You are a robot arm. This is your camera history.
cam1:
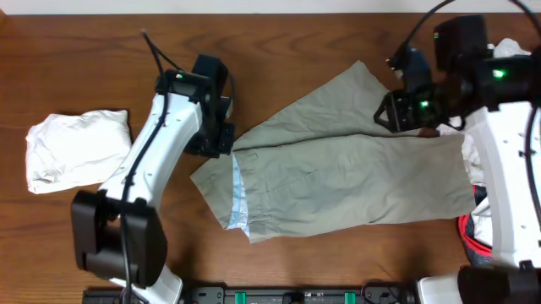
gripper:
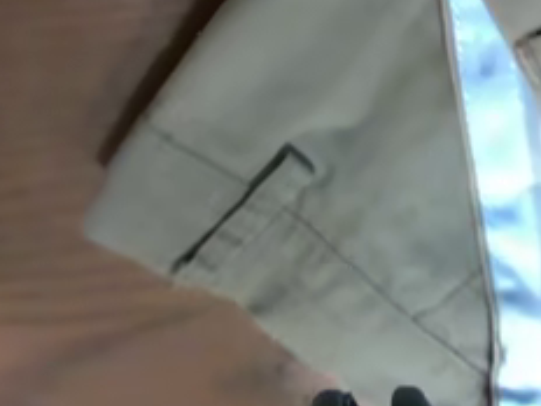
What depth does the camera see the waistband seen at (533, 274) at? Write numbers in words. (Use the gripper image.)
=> Eight inches.
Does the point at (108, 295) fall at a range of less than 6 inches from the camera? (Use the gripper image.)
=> No.
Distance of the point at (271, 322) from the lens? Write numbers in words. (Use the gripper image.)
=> Nine inches.
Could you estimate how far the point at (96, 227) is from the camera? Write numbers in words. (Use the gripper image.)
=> Eight inches.
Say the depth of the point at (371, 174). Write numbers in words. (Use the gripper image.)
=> Eight inches.
